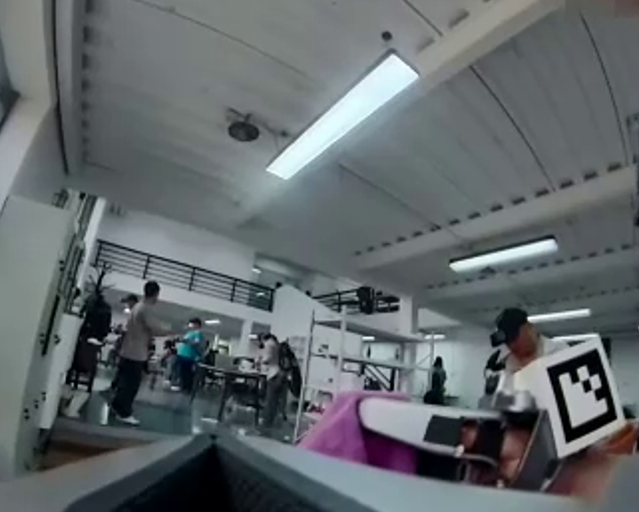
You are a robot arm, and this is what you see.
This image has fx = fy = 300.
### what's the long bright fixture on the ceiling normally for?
lighting the room

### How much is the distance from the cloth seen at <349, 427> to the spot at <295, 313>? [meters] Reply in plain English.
As the crow flies, the cloth seen at <349, 427> to the spot at <295, 313> is 4.30 m.

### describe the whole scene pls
A large indoor workspace with a white ribbed ceiling, seen from a low tilted angle. Several people are standing around, some near a table on the left, with a black-railed upper level behind them. In the foreground on the right there's a black-and-white square marker, a person in a dark cap and something purple.

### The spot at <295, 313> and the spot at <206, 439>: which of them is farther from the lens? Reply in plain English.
Measured from the camera, the farther of the spot at <295, 313> and the spot at <206, 439> is the spot at <295, 313>.

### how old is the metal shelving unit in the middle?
can't tell from a photo

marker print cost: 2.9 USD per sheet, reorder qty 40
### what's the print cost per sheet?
2.9 USD

